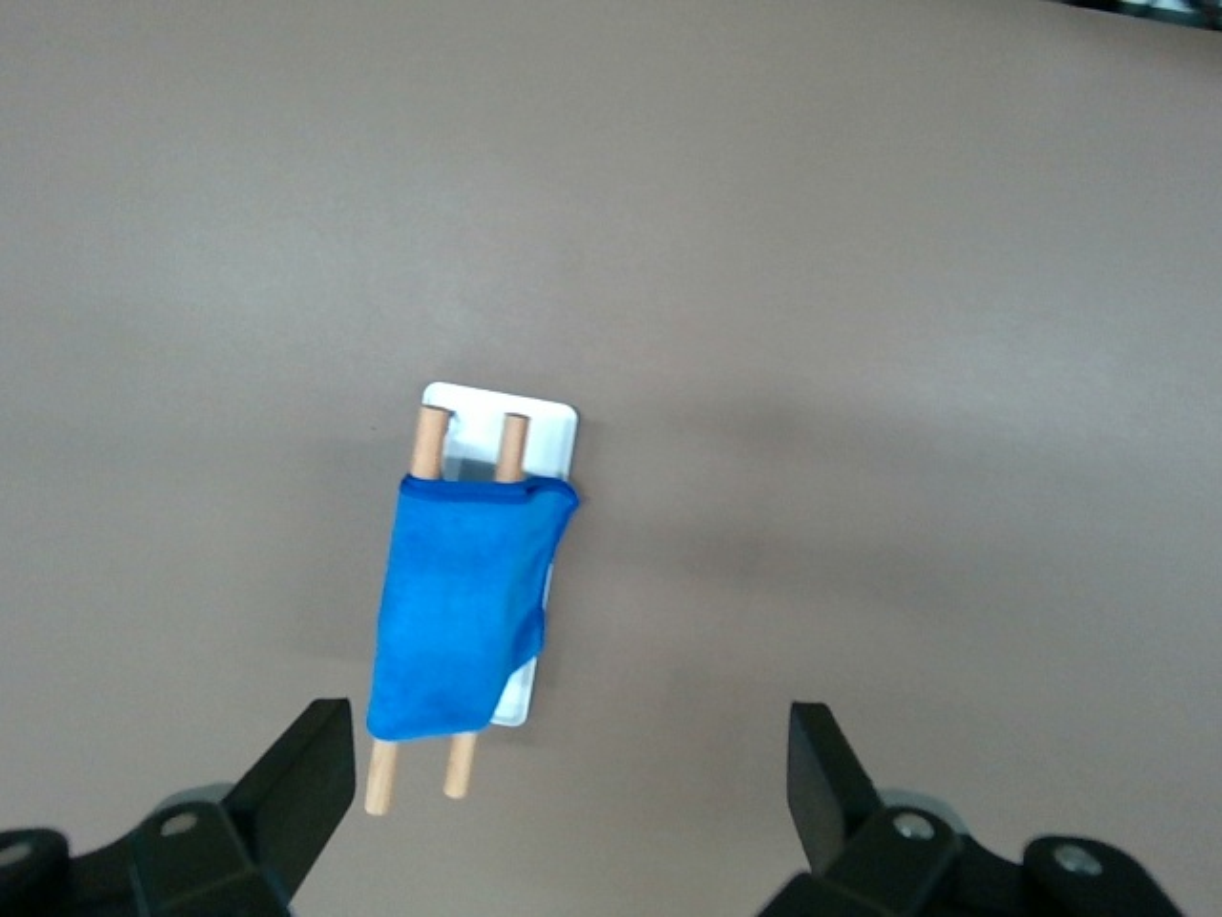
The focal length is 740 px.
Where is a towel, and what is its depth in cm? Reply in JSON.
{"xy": [472, 543], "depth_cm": 40.5}
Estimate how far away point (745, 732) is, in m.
0.553
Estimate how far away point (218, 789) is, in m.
0.556
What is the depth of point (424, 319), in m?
0.511
